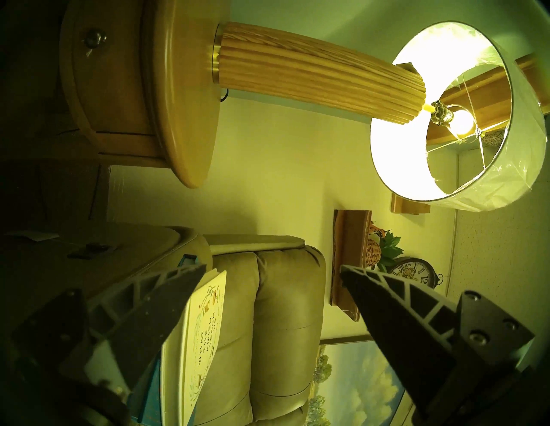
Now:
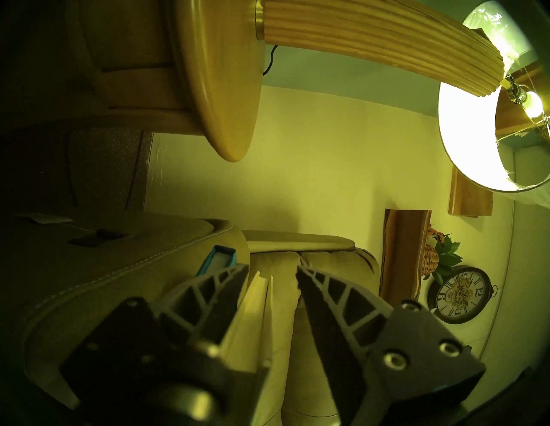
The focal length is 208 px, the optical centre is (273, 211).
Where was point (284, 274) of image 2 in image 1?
[243, 271]
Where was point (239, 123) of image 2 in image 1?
[200, 159]
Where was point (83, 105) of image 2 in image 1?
[76, 149]
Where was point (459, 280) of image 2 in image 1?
[403, 269]
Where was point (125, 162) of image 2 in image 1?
[88, 171]
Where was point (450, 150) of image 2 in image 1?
[378, 165]
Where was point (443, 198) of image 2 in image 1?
[386, 198]
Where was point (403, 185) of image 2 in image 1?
[349, 188]
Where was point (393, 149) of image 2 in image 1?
[340, 156]
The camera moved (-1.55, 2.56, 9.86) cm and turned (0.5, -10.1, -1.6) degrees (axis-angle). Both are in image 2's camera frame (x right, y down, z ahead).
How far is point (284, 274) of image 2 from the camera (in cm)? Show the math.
Match in image 1: (243, 271)
Lens distortion: small
With the camera's turn undone = (243, 271) rotated by (-0.5, 10.1, 1.6) degrees = (278, 272)
Parallax in x = 278 - 284 = -6 px, too small to triangulate
Estimated depth ≈ 53.7 cm
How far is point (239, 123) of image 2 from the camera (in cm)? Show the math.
Match in image 1: (200, 159)
Lens distortion: small
With the camera's turn undone = (200, 159) rotated by (-0.5, 10.1, 1.6) degrees = (241, 162)
Parallax in y = 162 - 123 = 39 px
Pixels from centre = 162 - 211 = -49 px
Depth = (focal length * move down - pixels from centre * move ahead) / parallax = (208 * 2.56 - (-49) * 9.86) / 39 = (532.48 - (-483.14)) / 39 = 1015.62 / 39 = 26.0 cm
